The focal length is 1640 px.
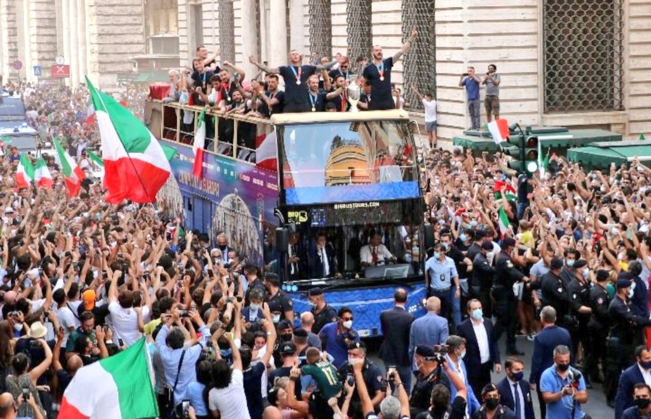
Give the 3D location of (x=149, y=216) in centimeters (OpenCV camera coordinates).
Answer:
(-275, 10, 2561)

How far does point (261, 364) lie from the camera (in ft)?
43.7

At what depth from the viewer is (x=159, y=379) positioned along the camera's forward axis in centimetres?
1391

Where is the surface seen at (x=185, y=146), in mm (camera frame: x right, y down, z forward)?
(-2119, -947, 24719)

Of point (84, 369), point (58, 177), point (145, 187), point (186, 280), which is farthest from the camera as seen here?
point (58, 177)

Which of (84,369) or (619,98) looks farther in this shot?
(619,98)

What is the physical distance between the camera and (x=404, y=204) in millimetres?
19172

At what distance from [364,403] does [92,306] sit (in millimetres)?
4513

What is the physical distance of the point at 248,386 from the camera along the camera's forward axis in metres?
13.2

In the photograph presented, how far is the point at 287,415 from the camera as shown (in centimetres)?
1274

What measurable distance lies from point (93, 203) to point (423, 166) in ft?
31.1

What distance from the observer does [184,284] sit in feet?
55.4

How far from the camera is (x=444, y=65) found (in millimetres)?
36531

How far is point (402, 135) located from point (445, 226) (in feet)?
6.73

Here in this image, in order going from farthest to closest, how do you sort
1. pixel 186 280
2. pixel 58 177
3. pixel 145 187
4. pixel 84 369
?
1. pixel 58 177
2. pixel 145 187
3. pixel 186 280
4. pixel 84 369

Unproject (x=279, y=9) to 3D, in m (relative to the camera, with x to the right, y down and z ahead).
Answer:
(-1.36, -5.91, 48.19)

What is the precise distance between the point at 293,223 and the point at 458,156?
36.2ft

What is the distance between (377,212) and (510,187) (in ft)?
20.2

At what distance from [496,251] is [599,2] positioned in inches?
643

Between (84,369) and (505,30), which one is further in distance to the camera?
(505,30)

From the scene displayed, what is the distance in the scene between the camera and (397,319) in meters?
15.8

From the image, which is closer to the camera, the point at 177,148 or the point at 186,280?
the point at 186,280

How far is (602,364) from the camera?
57.3 ft
